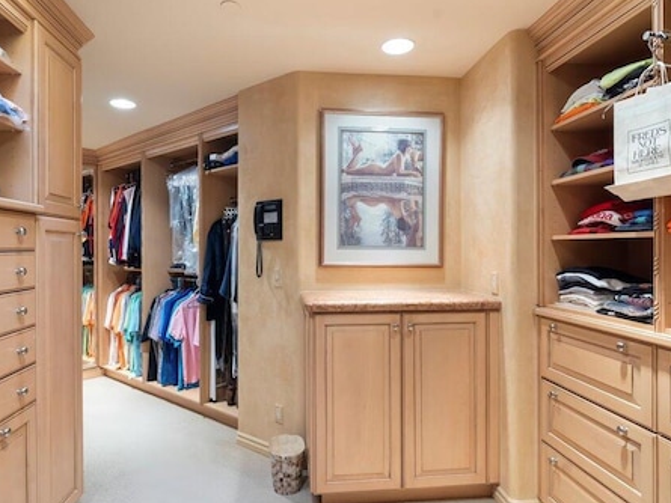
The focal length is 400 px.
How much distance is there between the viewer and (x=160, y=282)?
12.4 feet

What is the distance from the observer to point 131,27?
6.12ft

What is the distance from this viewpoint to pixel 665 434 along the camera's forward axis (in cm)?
140

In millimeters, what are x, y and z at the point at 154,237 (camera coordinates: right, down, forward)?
(-1715, -139, 3721)

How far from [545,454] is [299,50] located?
7.88 feet

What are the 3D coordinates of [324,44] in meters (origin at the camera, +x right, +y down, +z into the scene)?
(-0.06, -1.10, 2.08)

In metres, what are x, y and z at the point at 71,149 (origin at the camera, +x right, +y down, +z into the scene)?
(-1.23, -0.48, 1.81)

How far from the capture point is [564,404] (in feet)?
6.09

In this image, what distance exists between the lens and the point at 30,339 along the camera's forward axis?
1561 mm

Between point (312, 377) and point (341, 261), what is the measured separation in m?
0.74

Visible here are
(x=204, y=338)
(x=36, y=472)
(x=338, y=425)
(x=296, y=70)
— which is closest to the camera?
(x=36, y=472)

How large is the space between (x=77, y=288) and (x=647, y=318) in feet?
7.93

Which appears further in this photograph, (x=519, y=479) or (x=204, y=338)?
(x=204, y=338)

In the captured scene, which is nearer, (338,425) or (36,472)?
(36,472)

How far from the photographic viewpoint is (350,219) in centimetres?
246

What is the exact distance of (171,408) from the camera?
336 centimetres

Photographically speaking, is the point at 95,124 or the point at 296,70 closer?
the point at 296,70

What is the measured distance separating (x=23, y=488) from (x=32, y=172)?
1.23 m

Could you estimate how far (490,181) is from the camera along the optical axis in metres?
2.17

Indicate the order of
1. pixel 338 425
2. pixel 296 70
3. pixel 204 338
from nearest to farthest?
pixel 338 425 → pixel 296 70 → pixel 204 338

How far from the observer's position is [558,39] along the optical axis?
6.00 ft

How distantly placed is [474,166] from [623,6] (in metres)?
0.97

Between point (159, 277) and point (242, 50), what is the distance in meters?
2.42
